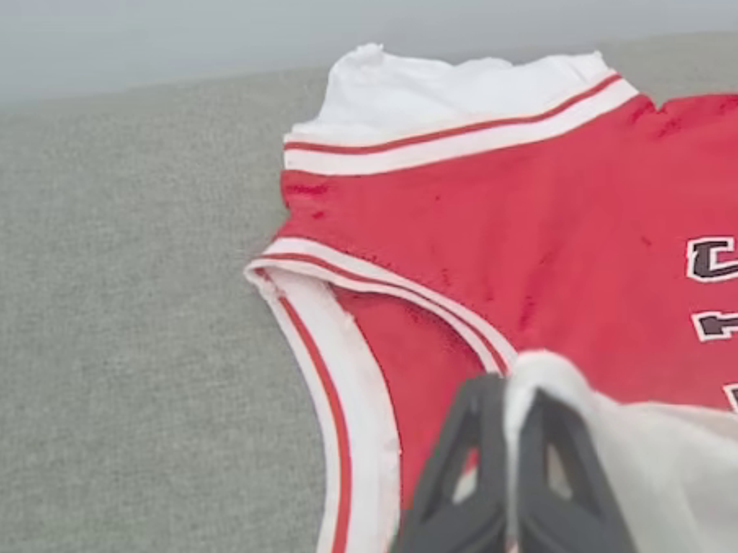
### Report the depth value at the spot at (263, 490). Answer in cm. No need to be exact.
It's 25 centimeters away.

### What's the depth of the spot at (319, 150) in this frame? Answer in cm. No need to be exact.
That's 37 centimeters.

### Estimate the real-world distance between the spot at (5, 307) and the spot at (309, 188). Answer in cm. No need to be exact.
Around 12 centimeters, point to point.

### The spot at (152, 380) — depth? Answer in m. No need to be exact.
Its depth is about 0.29 meters.

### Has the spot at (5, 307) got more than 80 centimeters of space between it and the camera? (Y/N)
N

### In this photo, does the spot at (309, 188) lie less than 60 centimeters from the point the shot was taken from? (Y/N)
Y

